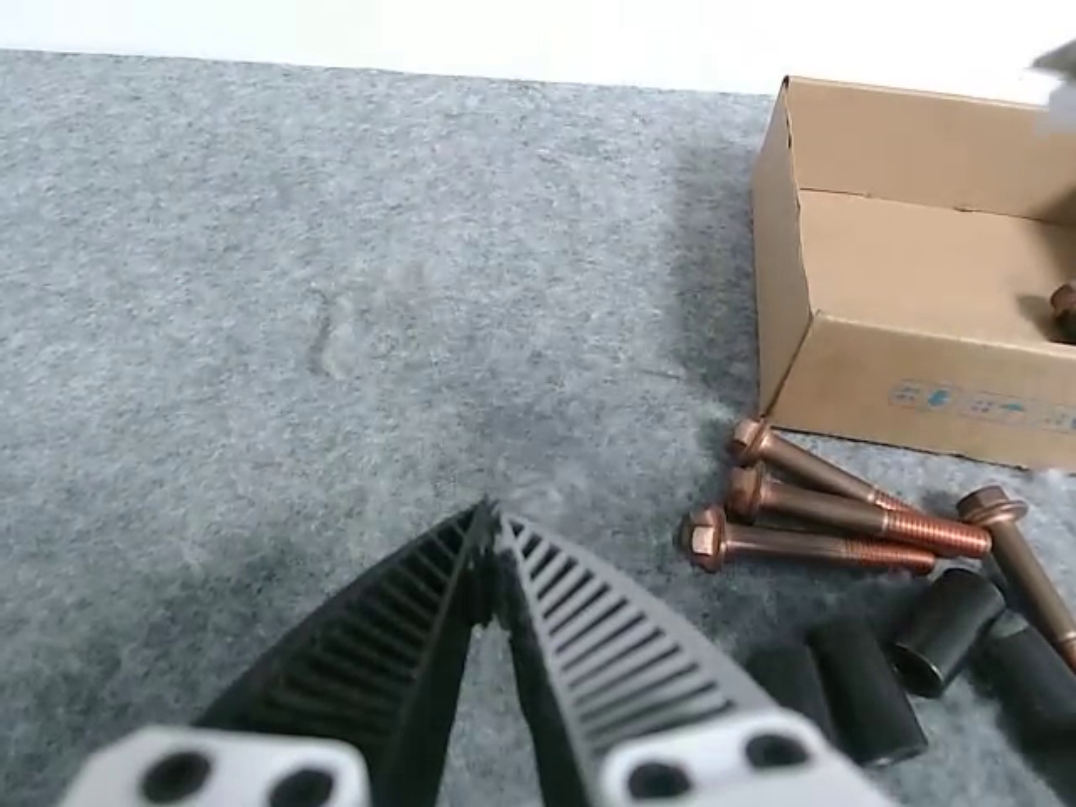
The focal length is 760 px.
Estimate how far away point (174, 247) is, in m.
0.309
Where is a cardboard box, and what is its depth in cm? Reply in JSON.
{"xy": [917, 210], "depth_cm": 34.0}
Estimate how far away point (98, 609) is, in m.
0.209
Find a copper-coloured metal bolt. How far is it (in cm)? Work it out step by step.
Position in the image: (752, 491)
Edge pixels: (730, 488), (989, 536)
Size in the image = √((989 - 730)² + (536 - 488)²) = 263 px
True size ≈ 7.4 cm
Depth = focal length × true size / size in the image = 760 × 7.4 / 263 = 21.4 cm
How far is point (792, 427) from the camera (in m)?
0.255
